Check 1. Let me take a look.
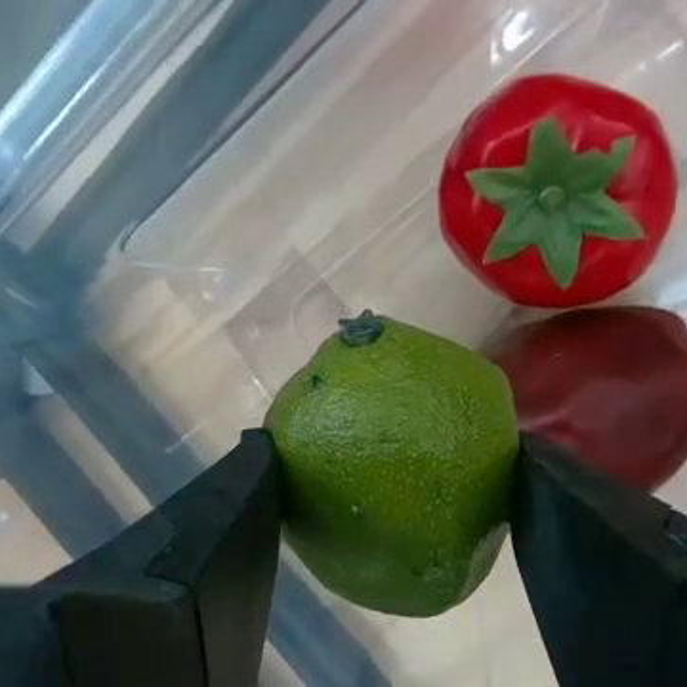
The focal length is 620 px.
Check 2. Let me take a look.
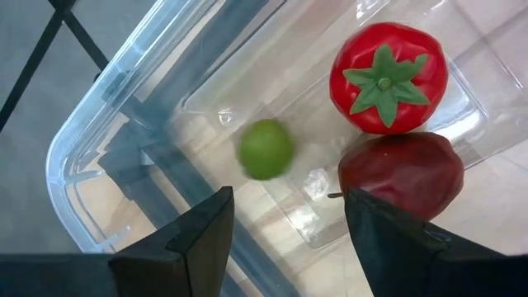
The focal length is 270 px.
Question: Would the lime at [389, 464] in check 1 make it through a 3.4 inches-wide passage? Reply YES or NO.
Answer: YES

